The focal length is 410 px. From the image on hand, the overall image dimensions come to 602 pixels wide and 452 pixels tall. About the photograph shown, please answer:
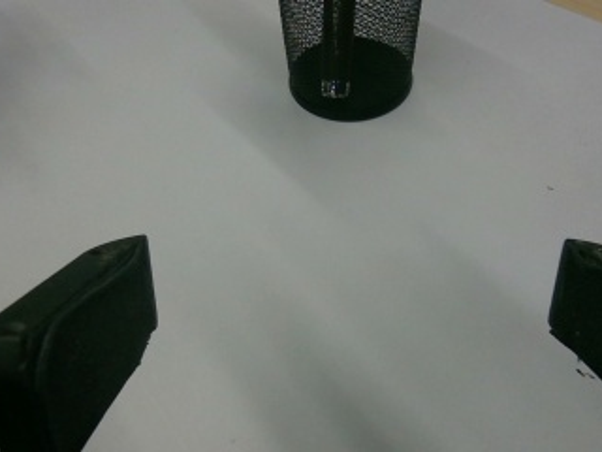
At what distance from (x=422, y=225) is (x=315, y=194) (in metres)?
0.061

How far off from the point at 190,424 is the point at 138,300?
113 millimetres

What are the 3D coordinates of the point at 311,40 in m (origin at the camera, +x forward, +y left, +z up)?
(0.225, -0.006, 0.103)

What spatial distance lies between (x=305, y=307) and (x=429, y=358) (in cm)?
6.0

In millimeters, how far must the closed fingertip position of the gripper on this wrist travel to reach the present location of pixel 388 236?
103

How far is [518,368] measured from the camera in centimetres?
16.8

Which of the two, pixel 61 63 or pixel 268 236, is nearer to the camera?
pixel 268 236

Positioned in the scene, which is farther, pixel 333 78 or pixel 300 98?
pixel 300 98

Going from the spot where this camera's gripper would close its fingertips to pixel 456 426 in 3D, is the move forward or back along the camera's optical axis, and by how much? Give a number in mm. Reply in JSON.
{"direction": "forward", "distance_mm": 47}

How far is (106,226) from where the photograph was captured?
232 mm

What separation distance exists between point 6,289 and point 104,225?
5.6 centimetres

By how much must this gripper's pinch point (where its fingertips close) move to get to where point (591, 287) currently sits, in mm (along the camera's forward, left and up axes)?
(-36, -43, -5)

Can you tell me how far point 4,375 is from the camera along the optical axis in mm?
55

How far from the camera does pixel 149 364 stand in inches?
7.32

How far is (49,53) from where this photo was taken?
1.094ft

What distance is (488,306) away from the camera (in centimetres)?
18.4

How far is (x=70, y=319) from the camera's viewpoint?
62mm

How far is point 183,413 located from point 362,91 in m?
0.193

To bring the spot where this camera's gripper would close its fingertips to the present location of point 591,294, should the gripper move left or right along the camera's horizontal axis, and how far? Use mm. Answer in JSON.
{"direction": "right", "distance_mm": 43}

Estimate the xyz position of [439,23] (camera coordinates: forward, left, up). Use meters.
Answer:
(0.307, -0.106, 0.155)

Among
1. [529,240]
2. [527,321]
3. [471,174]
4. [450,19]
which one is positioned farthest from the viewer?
[450,19]

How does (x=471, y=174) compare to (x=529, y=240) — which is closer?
(x=529, y=240)

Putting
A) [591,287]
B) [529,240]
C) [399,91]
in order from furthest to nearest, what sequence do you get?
[399,91]
[529,240]
[591,287]

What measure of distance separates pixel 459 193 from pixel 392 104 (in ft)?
0.244

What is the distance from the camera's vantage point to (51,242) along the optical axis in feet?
0.754

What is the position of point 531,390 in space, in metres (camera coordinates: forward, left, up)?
(0.163, -0.094, -0.067)

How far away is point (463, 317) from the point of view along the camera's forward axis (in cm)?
18.2
